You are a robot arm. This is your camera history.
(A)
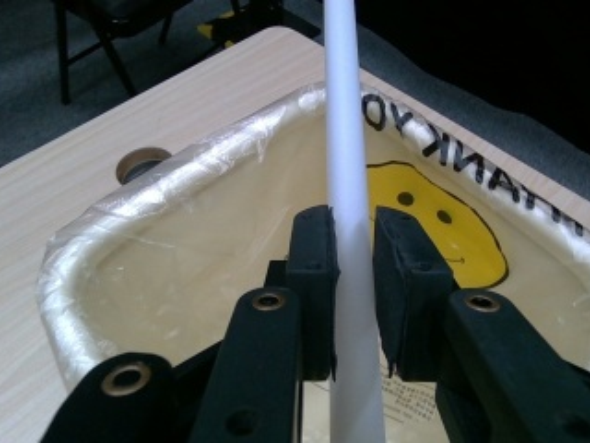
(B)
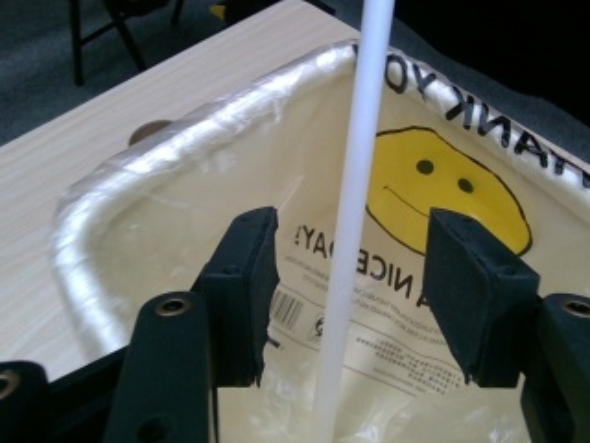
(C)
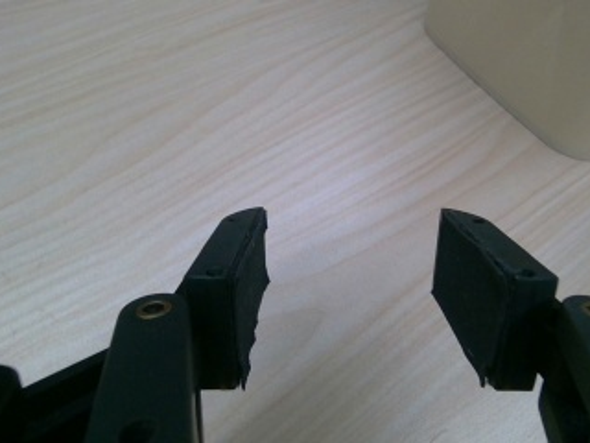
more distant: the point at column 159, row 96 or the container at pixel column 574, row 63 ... point at column 159, row 96
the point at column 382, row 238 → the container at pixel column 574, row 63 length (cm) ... 11.6
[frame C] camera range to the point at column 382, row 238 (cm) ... 17.5
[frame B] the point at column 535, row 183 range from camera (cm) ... 14.9
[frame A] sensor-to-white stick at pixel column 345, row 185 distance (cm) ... 11.8
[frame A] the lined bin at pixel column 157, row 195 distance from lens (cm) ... 15.1
